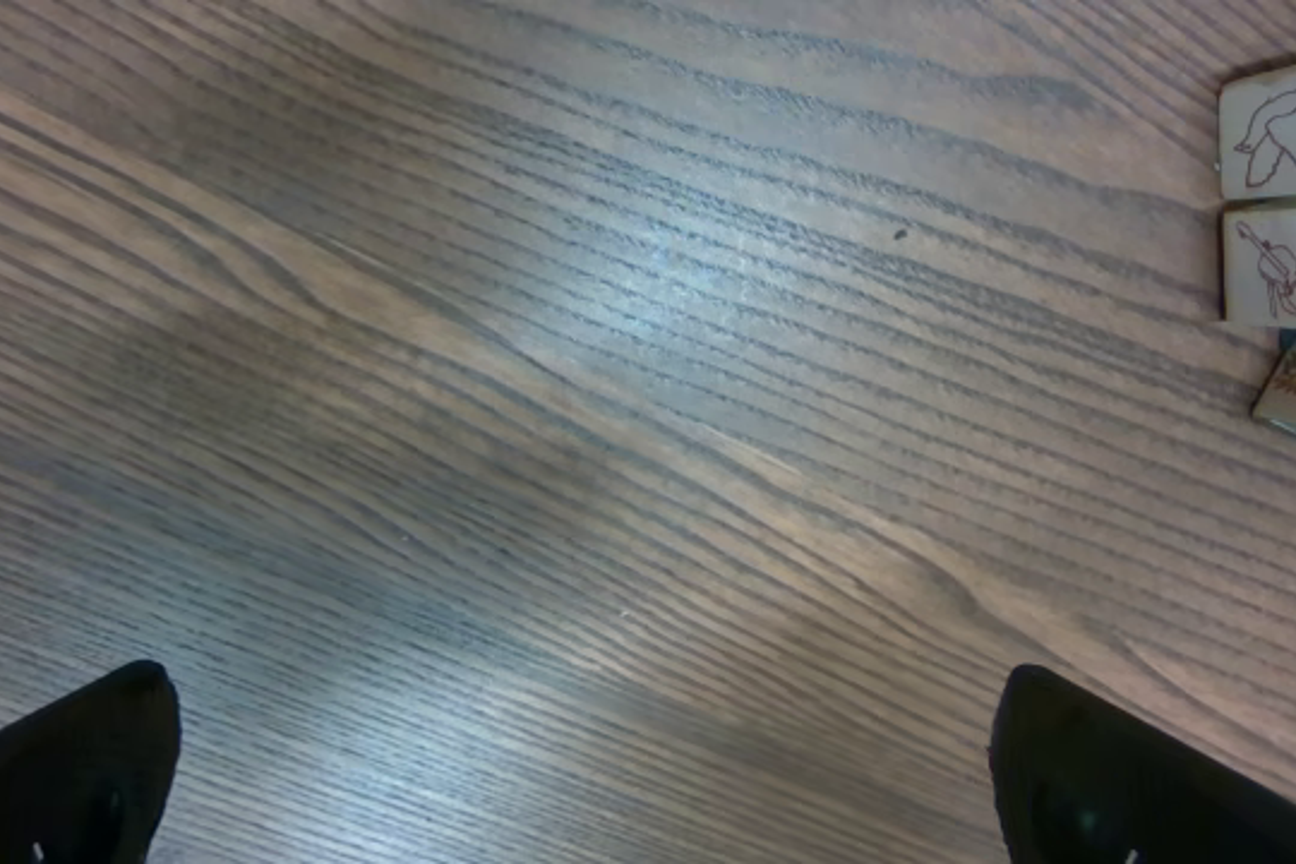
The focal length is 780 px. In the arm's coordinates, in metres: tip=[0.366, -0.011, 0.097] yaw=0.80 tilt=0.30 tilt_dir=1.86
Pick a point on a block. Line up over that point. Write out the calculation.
Block: at (1278, 123)
Going straight down, the gripper lands at: (507, 486)
Error right in the picture ≈ 0.184 m
Error up in the picture ≈ 0.091 m
Picture right, in the arm's axes = (cos(yaw), sin(yaw)) = (cos(0.80), sin(0.80)) = (0.697, 0.717)
Picture up, in the arm's axes = (-sin(yaw), cos(yaw)) = (-0.717, 0.697)
Move = error right × picture right + error up × picture up = 0.184 × (0.697, 0.717) + 0.091 × (-0.717, 0.697) = (0.063, 0.195) m
Target = tip + move = (0.366, -0.011) + (0.063, 0.195) = (0.429, 0.184) m
Distance to move = √(0.063² + 0.195²) = 0.205 m
Lined up before moving (within 0.02 m)? 0.205 ≥ 0.02, so no
